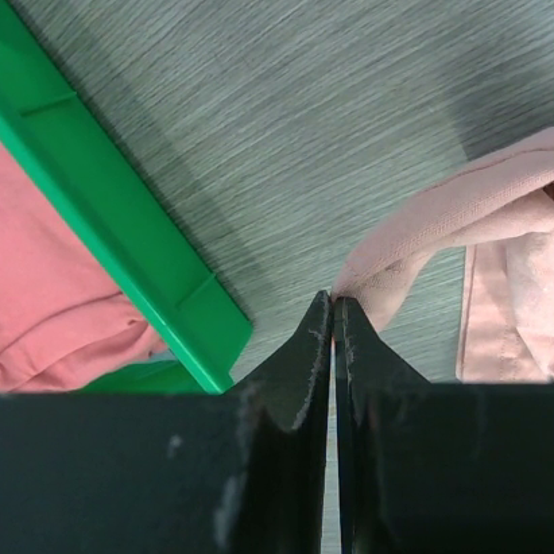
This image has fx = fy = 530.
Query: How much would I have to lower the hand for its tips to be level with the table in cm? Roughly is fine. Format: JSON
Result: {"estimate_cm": 12}
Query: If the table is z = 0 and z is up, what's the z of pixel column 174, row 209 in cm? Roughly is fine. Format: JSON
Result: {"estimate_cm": 0}
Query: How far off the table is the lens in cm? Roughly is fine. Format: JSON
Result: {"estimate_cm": 23}
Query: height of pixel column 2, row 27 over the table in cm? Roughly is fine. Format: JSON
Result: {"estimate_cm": 2}
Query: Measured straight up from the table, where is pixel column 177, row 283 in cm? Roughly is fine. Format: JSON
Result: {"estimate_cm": 3}
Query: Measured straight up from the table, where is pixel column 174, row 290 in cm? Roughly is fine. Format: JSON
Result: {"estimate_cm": 4}
